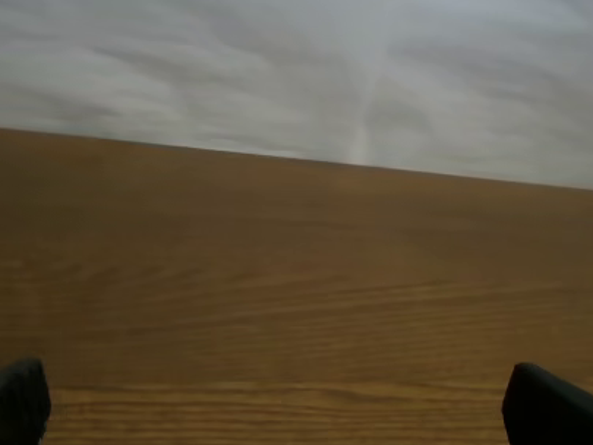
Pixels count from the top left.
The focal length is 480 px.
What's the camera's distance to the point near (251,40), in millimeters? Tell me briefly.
The point near (251,40) sits about 564 millimeters away.
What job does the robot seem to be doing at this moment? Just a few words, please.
No clear task; nothing is being held.
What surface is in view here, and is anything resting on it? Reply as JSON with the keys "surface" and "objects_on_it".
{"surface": "brown wood-grain surface", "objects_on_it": []}
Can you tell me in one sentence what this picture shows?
A close, slightly blurry view of a brown wood-grain surface with a pale, slightly wrinkled-looking area beyond its edge, and two dark gripper tips in the bottom corners.
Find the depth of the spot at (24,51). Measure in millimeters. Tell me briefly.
I'd say 517 millimeters.
